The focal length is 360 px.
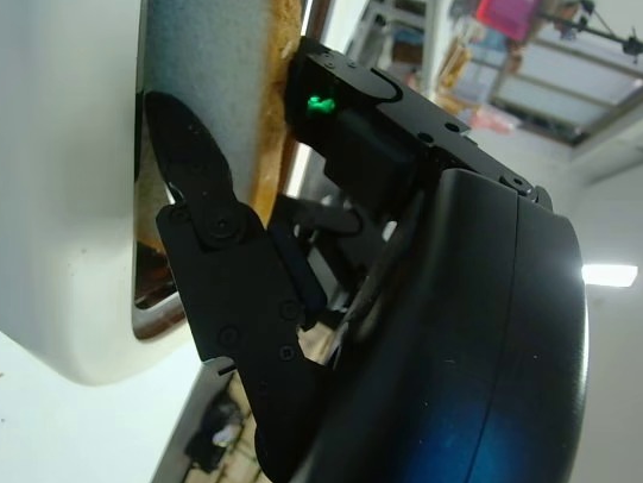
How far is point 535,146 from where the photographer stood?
12.166 feet

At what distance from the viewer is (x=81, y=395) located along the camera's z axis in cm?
36.7

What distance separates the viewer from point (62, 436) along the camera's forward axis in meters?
0.369

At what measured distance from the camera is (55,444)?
366mm

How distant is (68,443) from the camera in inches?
15.07

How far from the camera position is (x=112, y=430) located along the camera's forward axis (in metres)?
0.456

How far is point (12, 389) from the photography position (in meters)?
0.285

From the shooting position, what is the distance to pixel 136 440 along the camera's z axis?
530 mm

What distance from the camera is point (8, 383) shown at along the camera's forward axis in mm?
279
